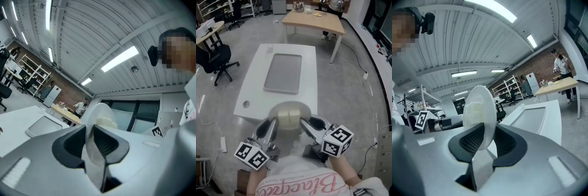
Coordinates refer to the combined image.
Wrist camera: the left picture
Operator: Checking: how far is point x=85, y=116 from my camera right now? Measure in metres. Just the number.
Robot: 4.08
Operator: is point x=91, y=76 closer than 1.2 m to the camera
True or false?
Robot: false
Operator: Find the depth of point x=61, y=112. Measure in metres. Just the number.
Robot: 1.28
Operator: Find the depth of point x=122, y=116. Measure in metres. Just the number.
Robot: 2.52
